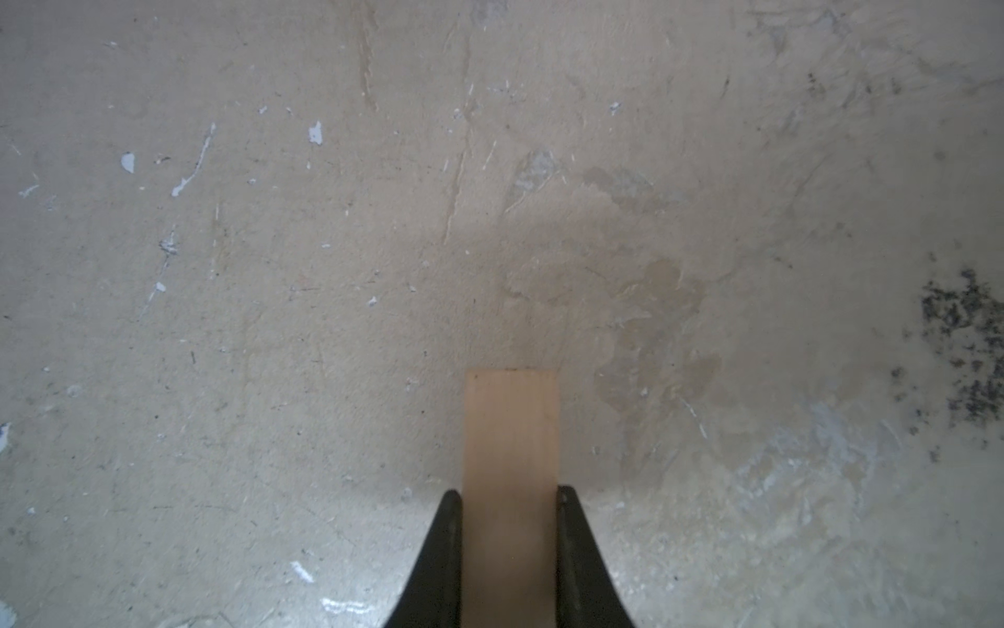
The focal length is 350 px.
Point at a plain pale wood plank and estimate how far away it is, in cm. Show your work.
Position in the image: (521, 554)
Edge pixels: (462, 498), (555, 500)
Apparent size = √((555 - 462)² + (500 - 498)²) = 93 px
True size ≈ 2.2 cm
Depth = focal length · true size / apparent size = 350 · 2.2 / 93 = 8.3 cm
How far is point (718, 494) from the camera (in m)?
0.131
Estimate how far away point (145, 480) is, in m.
0.124
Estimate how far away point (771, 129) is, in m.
0.146
